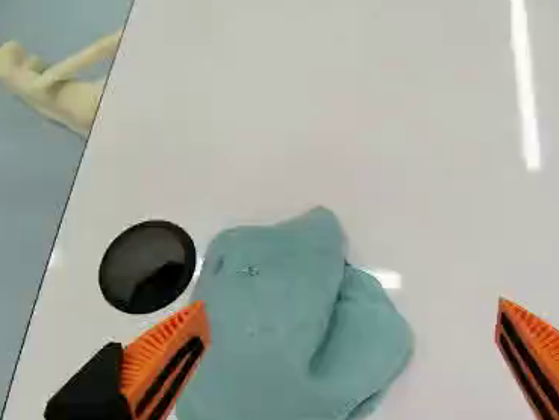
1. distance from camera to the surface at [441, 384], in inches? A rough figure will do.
Around 10in.
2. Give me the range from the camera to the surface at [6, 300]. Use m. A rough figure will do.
Roughly 1.26m.
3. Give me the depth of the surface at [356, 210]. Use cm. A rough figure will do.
Somewhere near 34cm.
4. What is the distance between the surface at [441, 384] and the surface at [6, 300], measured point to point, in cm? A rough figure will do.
Looks like 139cm.
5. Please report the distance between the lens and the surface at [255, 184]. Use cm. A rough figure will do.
About 37cm.
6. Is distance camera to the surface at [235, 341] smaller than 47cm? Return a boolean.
true
